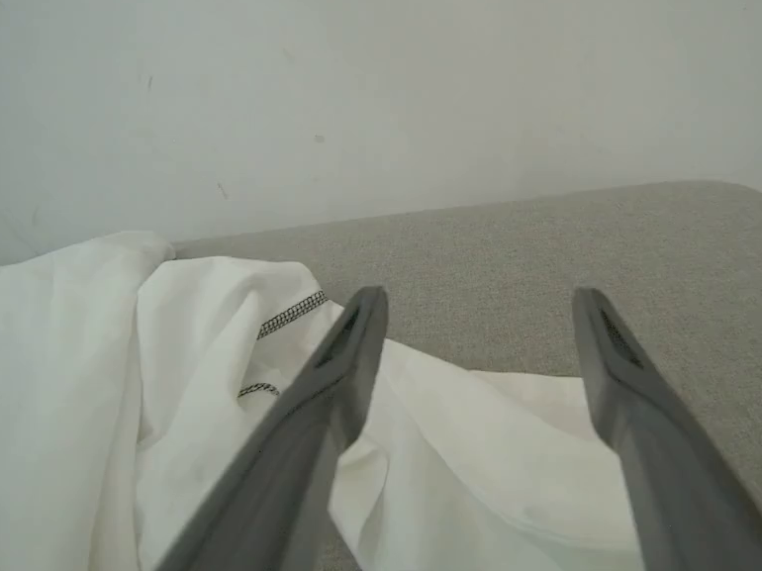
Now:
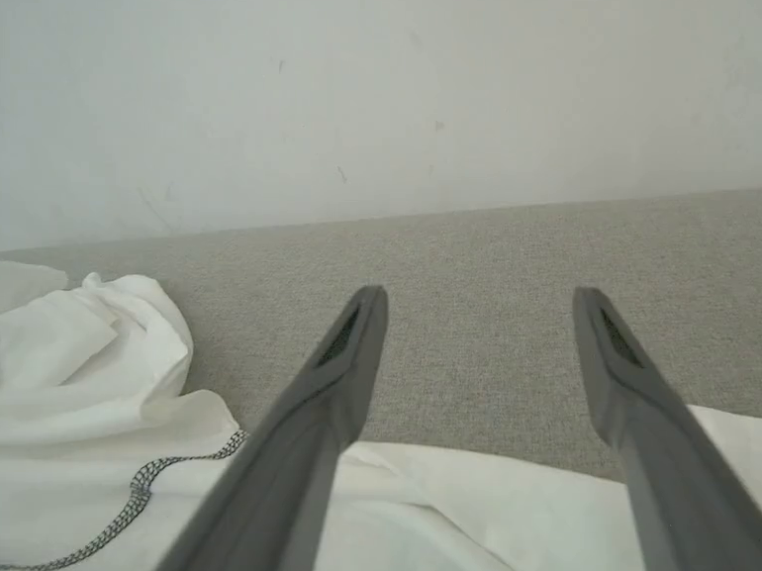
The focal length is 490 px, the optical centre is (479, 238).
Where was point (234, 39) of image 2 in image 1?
[97, 56]
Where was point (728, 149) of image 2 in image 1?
[591, 155]
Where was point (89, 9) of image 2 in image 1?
out of view
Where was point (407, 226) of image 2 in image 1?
[281, 237]
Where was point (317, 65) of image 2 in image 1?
[188, 82]
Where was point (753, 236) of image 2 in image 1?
[597, 227]
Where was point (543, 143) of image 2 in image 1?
[422, 154]
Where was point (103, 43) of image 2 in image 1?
out of view
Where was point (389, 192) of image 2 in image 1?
[273, 207]
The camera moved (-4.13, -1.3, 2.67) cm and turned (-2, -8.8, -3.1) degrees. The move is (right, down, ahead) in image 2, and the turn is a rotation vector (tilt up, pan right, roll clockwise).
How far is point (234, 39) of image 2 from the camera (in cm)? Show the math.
Match in image 1: (97, 56)
Lens distortion: too large to triangulate
Depth: about 48.6 cm
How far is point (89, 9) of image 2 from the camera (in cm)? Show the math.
Match in image 1: out of view, so can't triangulate
Depth: about 48.0 cm
